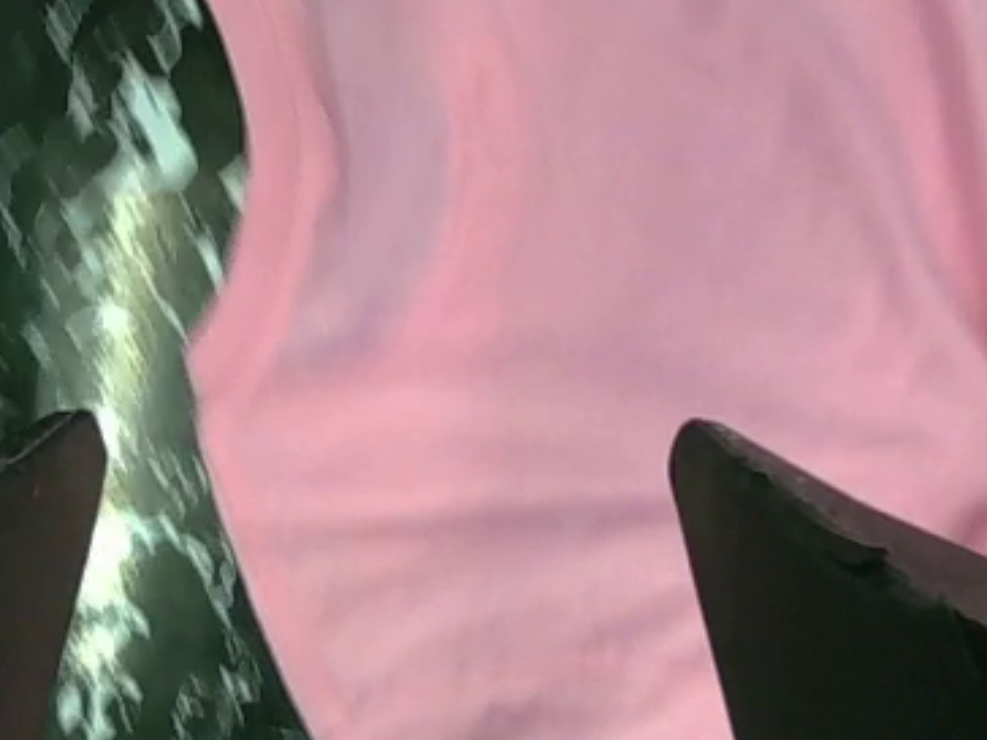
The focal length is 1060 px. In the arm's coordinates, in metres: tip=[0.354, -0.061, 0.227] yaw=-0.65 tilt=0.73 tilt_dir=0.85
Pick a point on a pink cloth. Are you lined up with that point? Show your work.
Pink cloth: at (749, 36)
Where the gripper would land, going straight down: (351, 277)
Offset right in the picture ≈ 0.133 m
Offset up in the picture ≈ 0.083 m
Picture right, in the arm's axes = (cos(yaw), sin(yaw)) = (cos(-0.65), sin(-0.65)) = (0.796, -0.605)
Picture up, in the arm's axes = (-sin(yaw), cos(yaw)) = (0.605, 0.796)
Move = offset right · picture right + offset up · picture up = 0.133 · (0.796, -0.605) + 0.083 · (0.605, 0.796) = (0.156, -0.014) m
New position = tip + move = (0.354, -0.061) + (0.156, -0.014) = (0.510, -0.075) m
Distance to move = √(0.156² + (-0.014)²) = 0.157 m
Lined up (within 0.02 m)? 0.157 ≥ 0.02, so no
